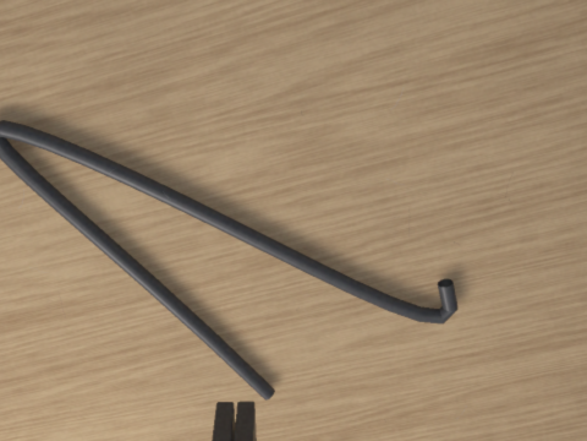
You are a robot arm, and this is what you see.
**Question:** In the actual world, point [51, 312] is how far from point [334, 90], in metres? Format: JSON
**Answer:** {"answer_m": 0.166}

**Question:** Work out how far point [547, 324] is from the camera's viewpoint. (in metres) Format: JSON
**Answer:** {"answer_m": 0.273}

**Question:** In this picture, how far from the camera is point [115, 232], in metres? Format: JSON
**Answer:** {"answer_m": 0.256}

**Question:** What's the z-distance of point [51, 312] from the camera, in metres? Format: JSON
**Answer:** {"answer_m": 0.273}

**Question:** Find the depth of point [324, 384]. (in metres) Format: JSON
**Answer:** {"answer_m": 0.289}

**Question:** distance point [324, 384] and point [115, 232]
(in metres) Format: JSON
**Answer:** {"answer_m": 0.124}

